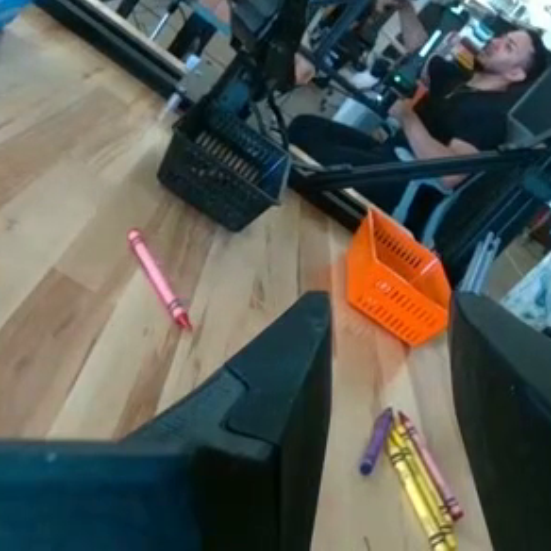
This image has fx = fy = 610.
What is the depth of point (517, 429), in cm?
7.4
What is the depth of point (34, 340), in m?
0.311
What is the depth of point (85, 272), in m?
0.381
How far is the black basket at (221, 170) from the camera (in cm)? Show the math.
True span ≈ 10.5 cm
Edge pixels: (173, 134), (277, 203)
Apparent span = √((277 - 173)² + (203 - 134)²) = 125 px
Distance = focal length × true span / apparent span = 610 × 10.5 / 125 = 51.2 cm
